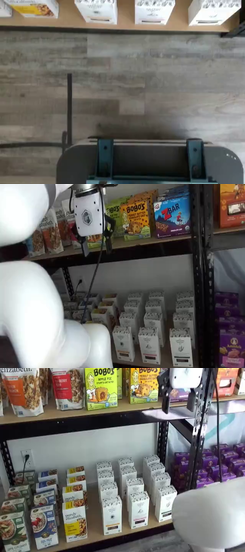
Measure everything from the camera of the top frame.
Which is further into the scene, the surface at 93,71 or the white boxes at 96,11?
The surface at 93,71.
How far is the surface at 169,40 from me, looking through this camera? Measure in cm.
About 95.7 centimetres.
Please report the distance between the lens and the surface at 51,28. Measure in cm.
About 96.0 centimetres.
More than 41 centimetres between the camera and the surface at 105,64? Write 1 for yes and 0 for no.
1
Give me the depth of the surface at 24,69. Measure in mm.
About 976 millimetres.
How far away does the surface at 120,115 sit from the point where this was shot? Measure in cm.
About 95.6 centimetres.
